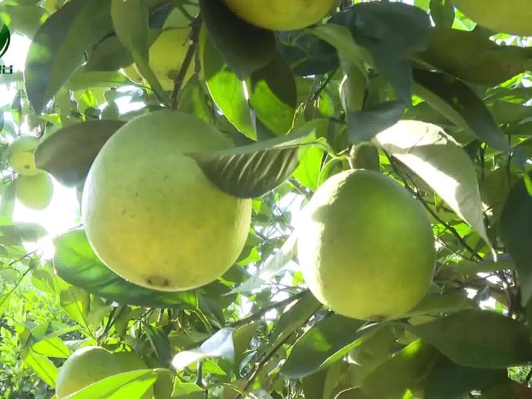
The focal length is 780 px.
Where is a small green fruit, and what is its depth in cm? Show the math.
Location: (367, 245)
Edge pixels: (339, 173), (393, 317)
Size in pixels = √((393 - 339)² + (317 - 173)²) = 154 px
Physical size ≈ 8.0 cm
Depth = focal length × physical size / size in pixels = 780 × 8.0 / 154 = 40.5 cm
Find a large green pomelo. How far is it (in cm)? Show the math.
Location: (163, 204)
Edge pixels: (133, 119), (191, 288)
Size in pixels = √((191 - 133)² + (288 - 119)²) = 179 px
Physical size ≈ 9.1 cm
Depth = focal length × physical size / size in pixels = 780 × 9.1 / 179 = 39.7 cm
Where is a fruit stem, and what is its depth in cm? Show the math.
Location: (185, 62)
Edge pixels: (172, 108), (200, 15)
Size in pixels = √((200 - 172)² + (108 - 15)²) = 97 px
Physical size ≈ 5.5 cm
Depth = focal length × physical size / size in pixels = 780 × 5.5 / 97 = 44.2 cm
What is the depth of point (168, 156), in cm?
39.5
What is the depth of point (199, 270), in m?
0.410
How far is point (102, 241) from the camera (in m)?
0.401
